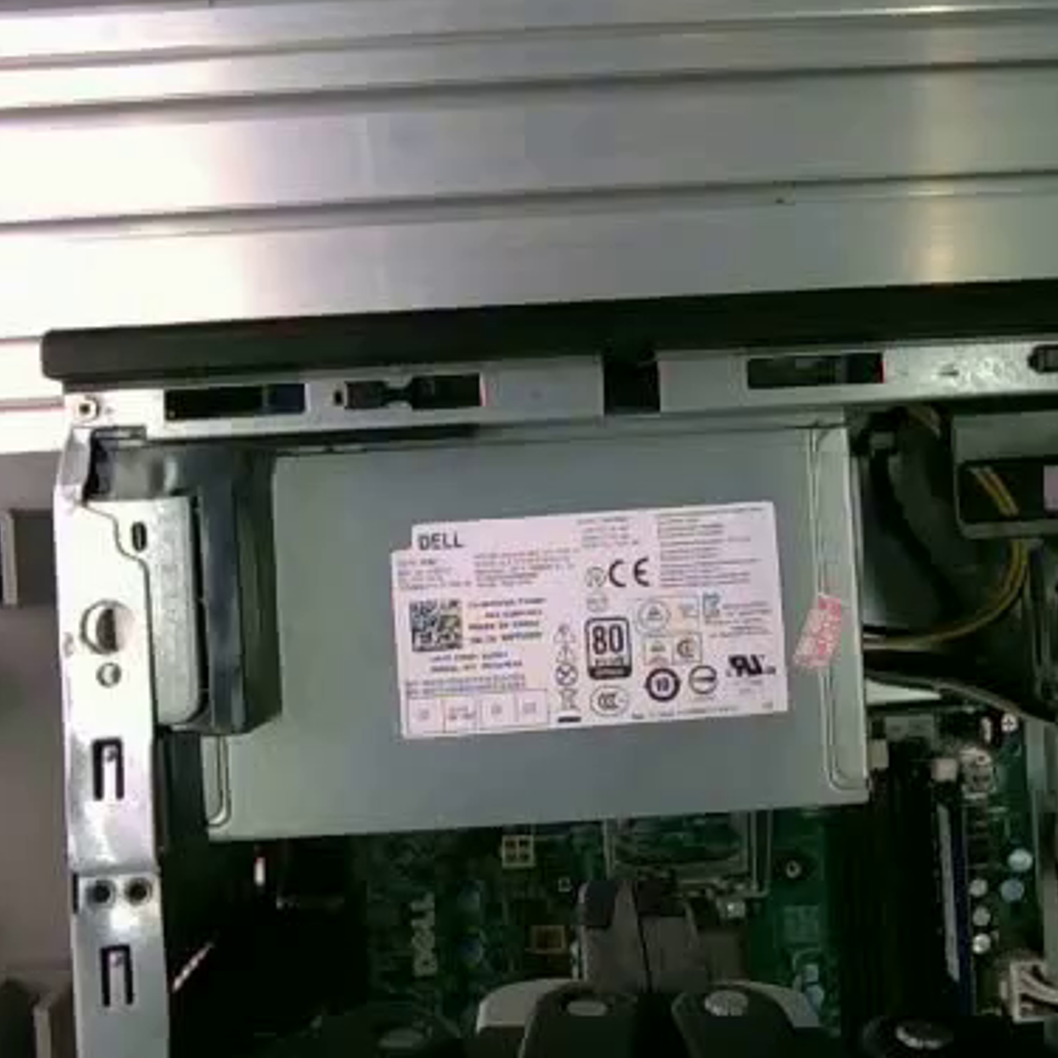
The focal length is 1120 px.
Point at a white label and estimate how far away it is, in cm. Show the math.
Pixel: (605, 616)
Edge pixels: (397, 633), (780, 606)
Apparent size = sqrt((780 - 397)**2 + (633 - 606)**2) = 384 px
True size ~ 7.7 cm
Depth = focal length * true size / apparent size = 1120 * 7.7 / 384 = 22.5 cm
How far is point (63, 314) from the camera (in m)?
0.383
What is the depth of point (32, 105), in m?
0.386
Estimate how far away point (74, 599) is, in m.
0.208
